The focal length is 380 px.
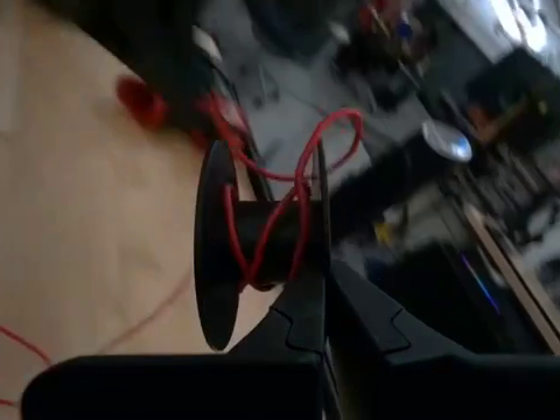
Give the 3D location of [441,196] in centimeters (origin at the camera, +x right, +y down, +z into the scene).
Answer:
(122.8, -10.1, 284.0)

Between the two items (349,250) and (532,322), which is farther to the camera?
(349,250)

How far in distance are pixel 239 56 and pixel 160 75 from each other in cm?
299.5

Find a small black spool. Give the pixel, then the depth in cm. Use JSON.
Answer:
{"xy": [252, 237], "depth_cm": 11.9}

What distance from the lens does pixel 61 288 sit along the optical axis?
28.9 centimetres

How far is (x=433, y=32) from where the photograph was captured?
158.34 inches

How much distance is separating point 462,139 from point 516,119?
1566mm

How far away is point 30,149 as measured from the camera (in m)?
0.34

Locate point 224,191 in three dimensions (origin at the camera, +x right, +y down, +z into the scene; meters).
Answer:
(-0.019, -0.006, 0.128)

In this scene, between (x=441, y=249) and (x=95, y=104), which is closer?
(x=95, y=104)

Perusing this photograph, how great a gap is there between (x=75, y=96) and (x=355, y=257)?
7.106 feet

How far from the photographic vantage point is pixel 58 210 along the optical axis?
0.32 m

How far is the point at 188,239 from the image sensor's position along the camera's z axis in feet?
1.35

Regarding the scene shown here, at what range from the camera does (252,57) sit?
3.02 meters

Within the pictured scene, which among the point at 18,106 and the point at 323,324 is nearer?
the point at 323,324

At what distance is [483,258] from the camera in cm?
211.9

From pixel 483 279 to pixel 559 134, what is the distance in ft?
3.01

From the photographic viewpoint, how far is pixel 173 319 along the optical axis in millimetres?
342
